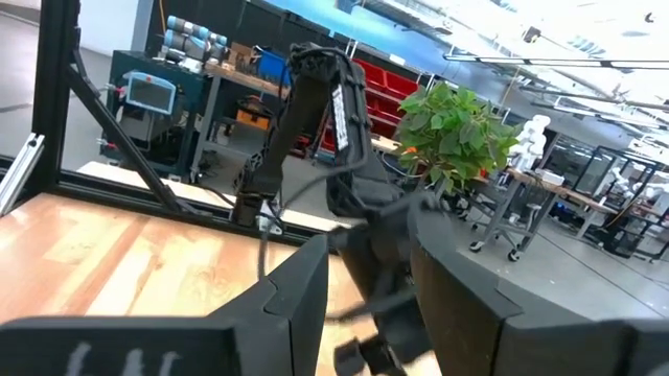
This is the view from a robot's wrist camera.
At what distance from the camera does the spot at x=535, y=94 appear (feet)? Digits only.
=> 17.2
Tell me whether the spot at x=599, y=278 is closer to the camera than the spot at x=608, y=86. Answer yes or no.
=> yes
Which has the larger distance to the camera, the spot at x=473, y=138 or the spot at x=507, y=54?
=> spot at x=507, y=54
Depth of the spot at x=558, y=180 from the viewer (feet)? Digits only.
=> 11.4
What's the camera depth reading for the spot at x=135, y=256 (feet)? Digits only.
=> 1.7
